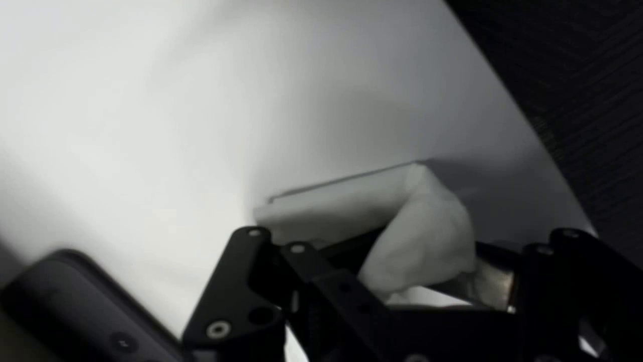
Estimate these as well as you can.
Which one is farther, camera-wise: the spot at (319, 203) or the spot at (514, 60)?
the spot at (514, 60)

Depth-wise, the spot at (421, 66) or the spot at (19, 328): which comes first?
the spot at (421, 66)

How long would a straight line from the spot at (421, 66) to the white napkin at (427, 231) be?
5.6 cm

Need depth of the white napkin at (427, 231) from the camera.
12.8 cm

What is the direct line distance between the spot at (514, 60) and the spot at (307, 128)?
83.4 cm

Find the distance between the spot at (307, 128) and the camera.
13.5 cm

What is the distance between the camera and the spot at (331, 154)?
13.9 cm

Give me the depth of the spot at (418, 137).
13.5 cm

